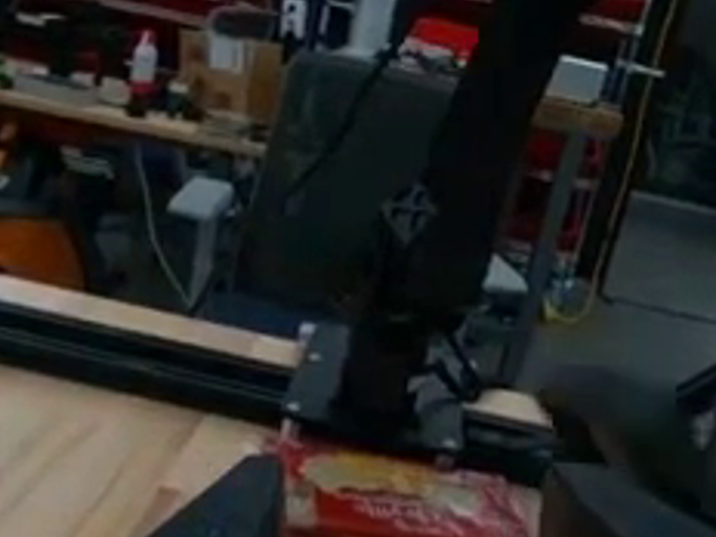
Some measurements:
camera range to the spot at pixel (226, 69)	115.0 inches
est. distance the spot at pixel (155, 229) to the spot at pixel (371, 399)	91.0 inches
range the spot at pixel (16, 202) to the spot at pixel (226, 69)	27.7 inches
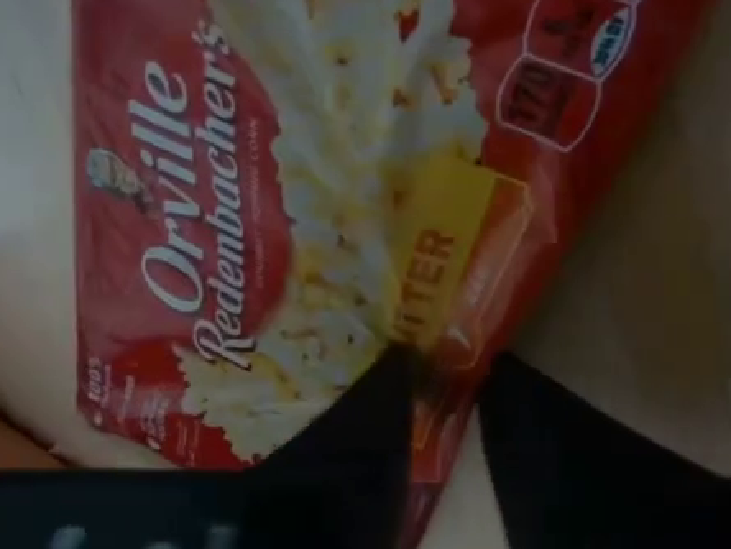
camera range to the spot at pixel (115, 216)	4.9 inches
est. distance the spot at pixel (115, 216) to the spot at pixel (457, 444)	3.6 inches
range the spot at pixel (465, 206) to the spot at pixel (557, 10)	1.3 inches
